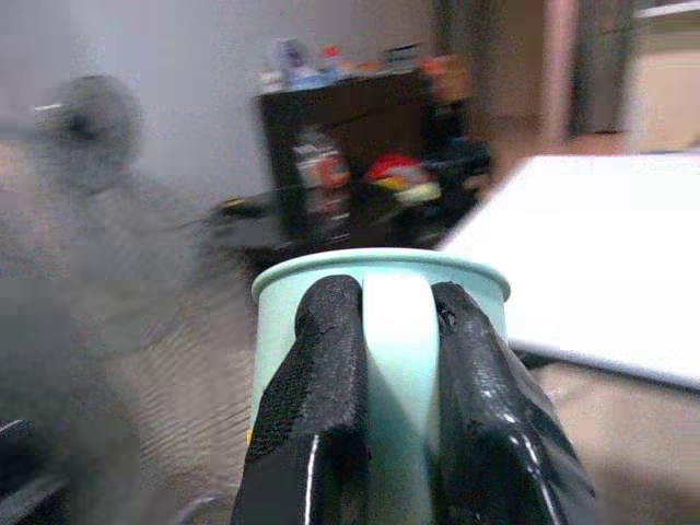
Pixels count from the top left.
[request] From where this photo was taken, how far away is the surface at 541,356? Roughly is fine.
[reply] about 0.38 metres
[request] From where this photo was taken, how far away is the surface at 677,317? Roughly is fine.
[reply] about 0.39 metres
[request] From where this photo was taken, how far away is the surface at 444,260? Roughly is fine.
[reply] about 0.10 metres
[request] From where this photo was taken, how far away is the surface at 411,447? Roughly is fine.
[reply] about 0.07 metres
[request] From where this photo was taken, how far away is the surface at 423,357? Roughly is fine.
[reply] about 0.08 metres
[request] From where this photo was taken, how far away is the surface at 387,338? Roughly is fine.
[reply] about 0.08 metres
